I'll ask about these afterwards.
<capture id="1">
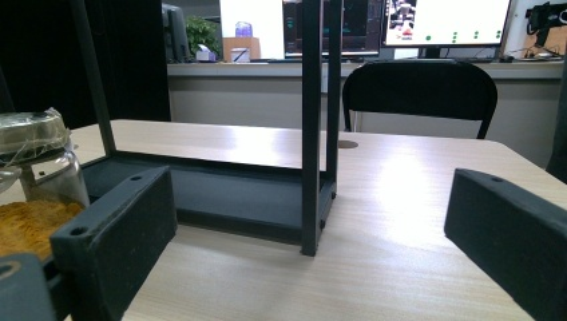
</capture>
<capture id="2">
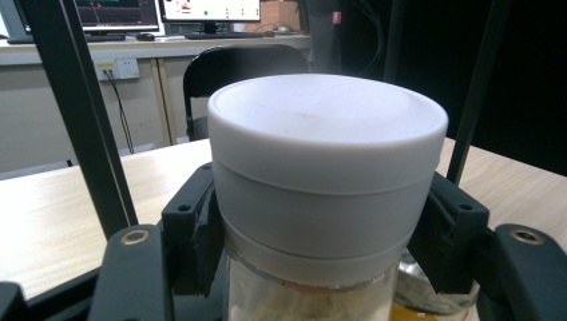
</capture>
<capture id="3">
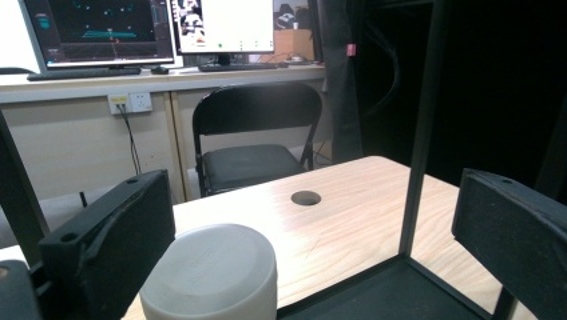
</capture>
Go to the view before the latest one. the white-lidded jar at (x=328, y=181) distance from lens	55 mm
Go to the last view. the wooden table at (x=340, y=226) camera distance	438 mm
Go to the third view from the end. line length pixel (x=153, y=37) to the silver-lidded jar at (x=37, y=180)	1475 mm
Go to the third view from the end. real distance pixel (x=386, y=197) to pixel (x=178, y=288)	232 mm
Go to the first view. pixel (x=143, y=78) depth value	1502 mm
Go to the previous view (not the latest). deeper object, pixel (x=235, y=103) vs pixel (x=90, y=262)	pixel (x=90, y=262)
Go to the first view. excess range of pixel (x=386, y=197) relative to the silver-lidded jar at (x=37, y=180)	154 mm
